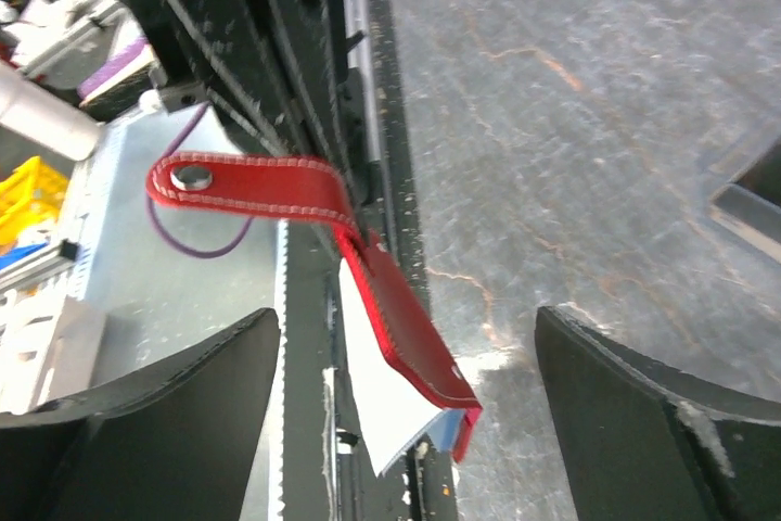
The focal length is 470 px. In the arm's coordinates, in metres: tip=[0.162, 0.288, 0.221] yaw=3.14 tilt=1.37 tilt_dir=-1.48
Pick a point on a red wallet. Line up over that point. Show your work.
Red wallet: at (261, 187)
Going straight down, the gripper lands at: (407, 316)
Error right in the image: about -0.018 m
Error up in the image: about 0.021 m
Image right, in the arm's axes = (cos(yaw), sin(yaw)) = (cos(3.14), sin(3.14)) = (-1.000, 0.002)
Image up, in the arm's axes = (-sin(yaw), cos(yaw)) = (-0.002, -1.000)
Move = error right * image right + error up * image up = -0.018 * (-1.000, 0.002) + 0.021 * (-0.002, -1.000) = (0.018, -0.021) m
New position = tip + move = (0.162, 0.288) + (0.018, -0.021) = (0.180, 0.267) m
Distance to move = sqrt(0.018^2 + (-0.021)^2) = 0.028 m
Lined up before moving (within 0.02 m)? 0.028 >= 0.02, so no
